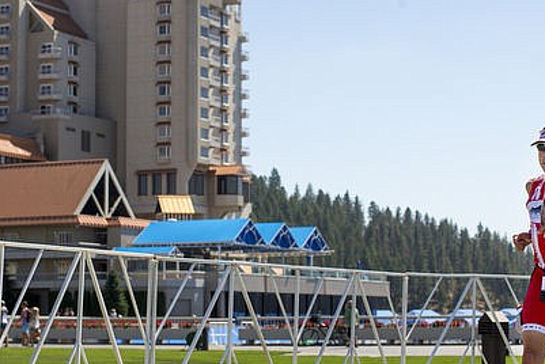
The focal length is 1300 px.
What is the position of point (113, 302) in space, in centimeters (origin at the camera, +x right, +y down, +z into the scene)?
(-145, 110, 1177)

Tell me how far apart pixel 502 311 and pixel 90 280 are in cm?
1010

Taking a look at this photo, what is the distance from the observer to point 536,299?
891 centimetres

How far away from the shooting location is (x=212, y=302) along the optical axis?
10973 millimetres

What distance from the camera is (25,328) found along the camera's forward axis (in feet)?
70.1

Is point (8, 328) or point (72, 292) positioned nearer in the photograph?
point (8, 328)

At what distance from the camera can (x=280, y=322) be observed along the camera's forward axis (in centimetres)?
1464

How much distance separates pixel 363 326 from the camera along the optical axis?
15647 mm

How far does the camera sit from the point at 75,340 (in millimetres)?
9156

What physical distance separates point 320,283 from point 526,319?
3425 millimetres

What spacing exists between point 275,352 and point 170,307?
4350 mm

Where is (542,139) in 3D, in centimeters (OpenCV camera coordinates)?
(187, -30, 908)

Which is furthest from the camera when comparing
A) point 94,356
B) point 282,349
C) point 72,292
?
point 94,356

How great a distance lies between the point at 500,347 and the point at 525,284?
1116mm

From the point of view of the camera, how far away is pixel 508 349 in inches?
536

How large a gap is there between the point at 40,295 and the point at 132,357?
8.30 metres

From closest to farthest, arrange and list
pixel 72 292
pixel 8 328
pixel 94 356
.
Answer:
pixel 8 328 < pixel 72 292 < pixel 94 356

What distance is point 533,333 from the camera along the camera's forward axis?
8813 millimetres

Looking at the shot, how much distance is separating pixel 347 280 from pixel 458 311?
2117 mm

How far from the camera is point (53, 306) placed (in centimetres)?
936

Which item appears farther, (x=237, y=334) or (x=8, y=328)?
(x=237, y=334)

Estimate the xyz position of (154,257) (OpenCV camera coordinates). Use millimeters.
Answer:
(-892, 569, 9767)
